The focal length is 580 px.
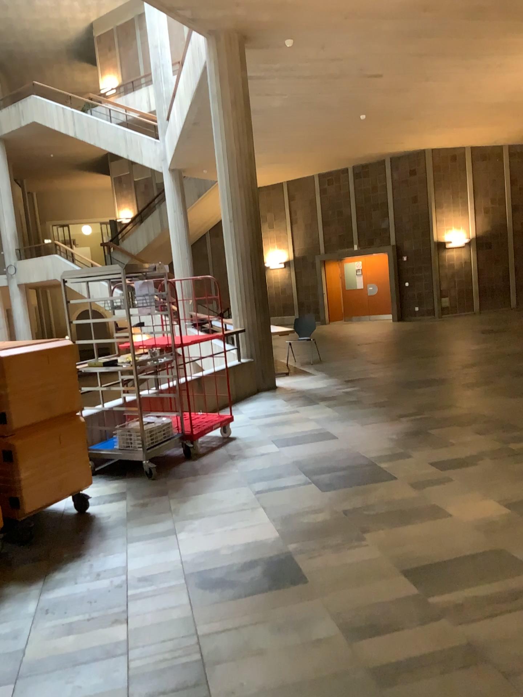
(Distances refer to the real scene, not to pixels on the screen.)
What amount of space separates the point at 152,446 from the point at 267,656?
111 inches

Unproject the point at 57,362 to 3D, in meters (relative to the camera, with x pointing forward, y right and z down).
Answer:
(3.91, -1.39, 0.11)

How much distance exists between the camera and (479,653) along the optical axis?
2.28 meters

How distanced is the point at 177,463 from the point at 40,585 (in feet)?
6.19

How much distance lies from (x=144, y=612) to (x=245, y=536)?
0.88 m

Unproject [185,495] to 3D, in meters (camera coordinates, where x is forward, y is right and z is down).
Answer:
(4.28, -0.57, 1.10)

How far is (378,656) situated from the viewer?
7.58ft

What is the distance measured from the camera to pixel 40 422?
3.80 m

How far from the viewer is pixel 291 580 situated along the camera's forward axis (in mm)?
2963

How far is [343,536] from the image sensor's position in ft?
11.1

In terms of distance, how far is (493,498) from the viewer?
372 cm

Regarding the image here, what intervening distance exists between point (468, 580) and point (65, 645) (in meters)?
1.90

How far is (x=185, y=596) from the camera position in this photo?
289cm

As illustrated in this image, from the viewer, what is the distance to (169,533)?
3.65 m

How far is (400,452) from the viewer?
188 inches

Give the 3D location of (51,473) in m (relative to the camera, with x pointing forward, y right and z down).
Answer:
(3.87, -1.41, 0.85)
